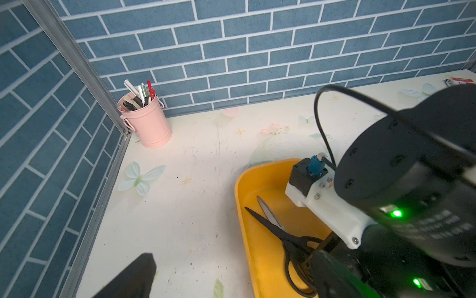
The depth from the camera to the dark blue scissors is 26.0 centimeters.
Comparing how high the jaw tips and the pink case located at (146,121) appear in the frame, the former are lower.
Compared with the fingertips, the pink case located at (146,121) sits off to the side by 22.0 centimeters left.
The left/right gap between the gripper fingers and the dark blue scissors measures 10.2 centimeters right.
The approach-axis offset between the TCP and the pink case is 35.8 centimeters.
